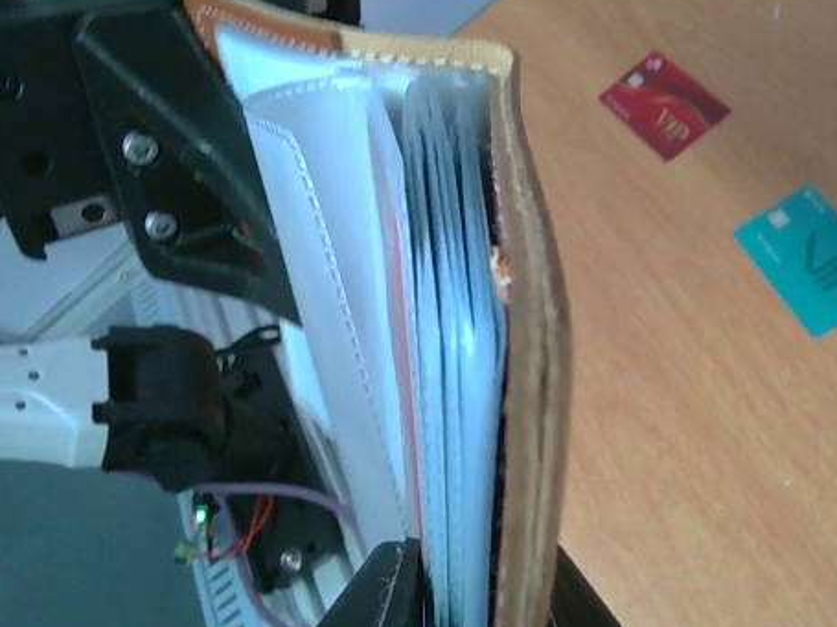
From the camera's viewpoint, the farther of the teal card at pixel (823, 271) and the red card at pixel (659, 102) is the red card.
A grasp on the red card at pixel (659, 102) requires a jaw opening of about five centimetres.
